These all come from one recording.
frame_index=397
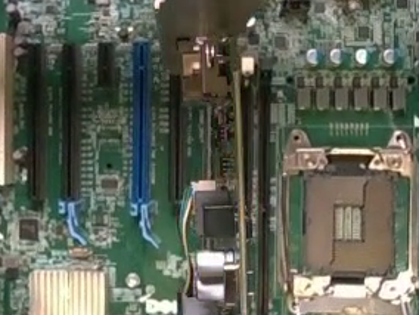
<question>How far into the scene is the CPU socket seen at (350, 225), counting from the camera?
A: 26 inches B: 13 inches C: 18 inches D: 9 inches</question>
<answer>B</answer>
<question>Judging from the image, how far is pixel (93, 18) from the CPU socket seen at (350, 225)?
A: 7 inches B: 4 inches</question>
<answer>A</answer>
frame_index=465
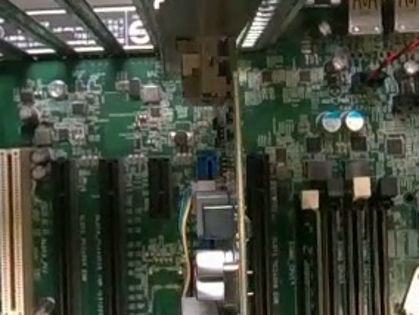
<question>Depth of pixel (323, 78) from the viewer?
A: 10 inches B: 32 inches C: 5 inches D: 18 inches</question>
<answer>A</answer>
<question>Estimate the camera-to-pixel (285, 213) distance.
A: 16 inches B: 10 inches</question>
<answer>B</answer>
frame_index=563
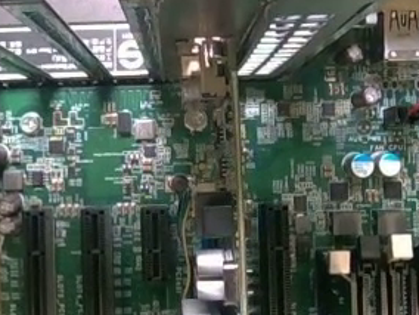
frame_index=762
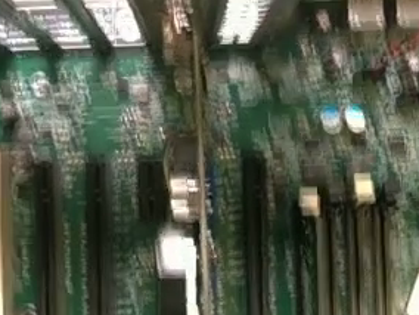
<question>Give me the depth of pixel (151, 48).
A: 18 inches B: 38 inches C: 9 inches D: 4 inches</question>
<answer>C</answer>
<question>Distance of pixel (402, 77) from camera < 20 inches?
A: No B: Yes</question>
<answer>B</answer>
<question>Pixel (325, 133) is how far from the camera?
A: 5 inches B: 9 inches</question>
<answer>B</answer>
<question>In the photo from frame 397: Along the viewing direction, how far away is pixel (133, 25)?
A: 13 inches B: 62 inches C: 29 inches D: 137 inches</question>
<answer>A</answer>
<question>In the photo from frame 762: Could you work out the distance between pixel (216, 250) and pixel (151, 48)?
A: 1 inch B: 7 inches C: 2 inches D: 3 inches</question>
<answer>D</answer>
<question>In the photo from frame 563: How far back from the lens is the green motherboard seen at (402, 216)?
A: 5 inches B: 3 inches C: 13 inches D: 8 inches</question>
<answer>D</answer>
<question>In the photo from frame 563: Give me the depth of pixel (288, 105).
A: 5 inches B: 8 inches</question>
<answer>B</answer>
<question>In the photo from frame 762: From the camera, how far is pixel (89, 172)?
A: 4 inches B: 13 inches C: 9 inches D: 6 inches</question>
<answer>C</answer>
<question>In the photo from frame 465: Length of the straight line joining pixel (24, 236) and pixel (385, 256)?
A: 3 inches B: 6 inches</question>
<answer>B</answer>
